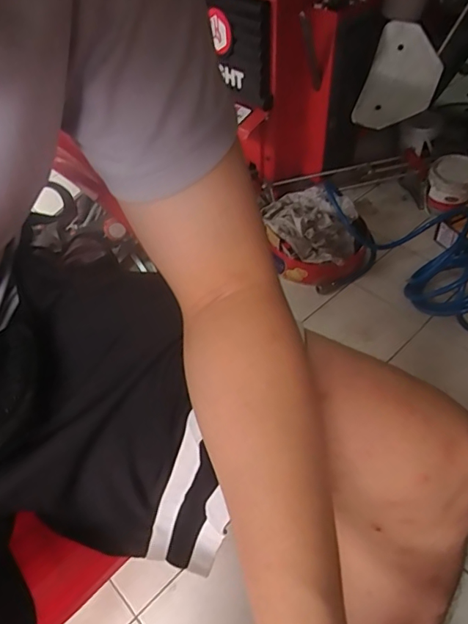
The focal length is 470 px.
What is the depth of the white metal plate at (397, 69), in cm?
107.4
